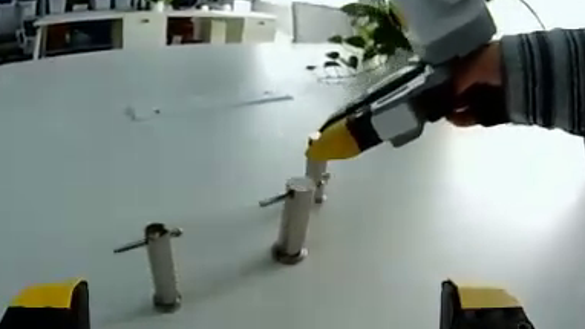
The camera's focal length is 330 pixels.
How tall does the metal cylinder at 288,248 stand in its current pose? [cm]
6.5 centimetres.

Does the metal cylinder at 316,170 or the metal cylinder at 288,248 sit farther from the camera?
The metal cylinder at 316,170.

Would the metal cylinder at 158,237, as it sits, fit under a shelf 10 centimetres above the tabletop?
Yes.

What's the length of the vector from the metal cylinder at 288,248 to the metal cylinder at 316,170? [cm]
8.7 centimetres.

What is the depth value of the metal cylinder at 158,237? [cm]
15.6 centimetres.

